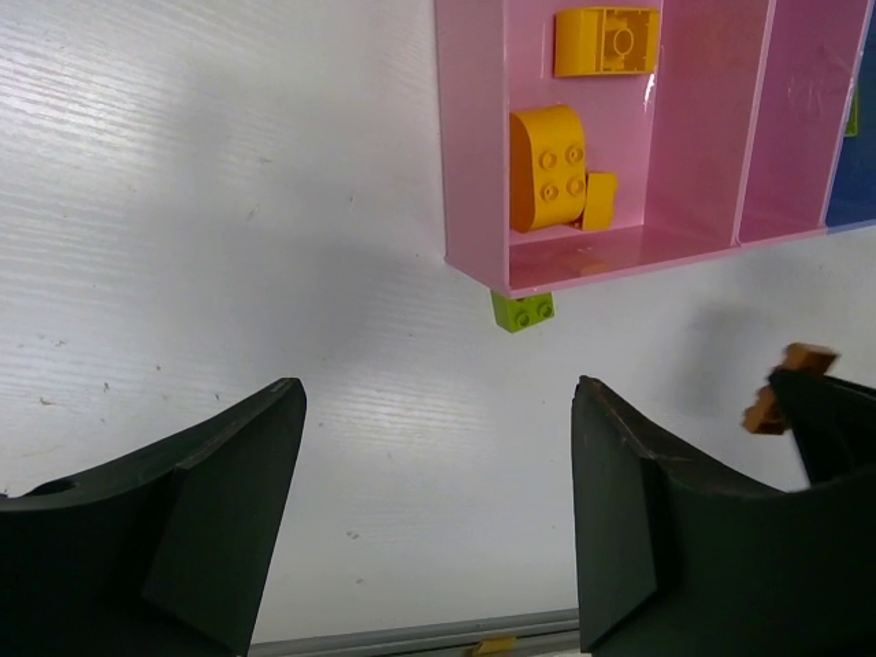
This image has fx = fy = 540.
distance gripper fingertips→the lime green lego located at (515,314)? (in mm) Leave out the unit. 180
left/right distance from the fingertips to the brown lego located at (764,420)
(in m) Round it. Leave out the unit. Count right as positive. 0.20
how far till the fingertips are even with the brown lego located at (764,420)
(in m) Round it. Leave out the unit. 0.08
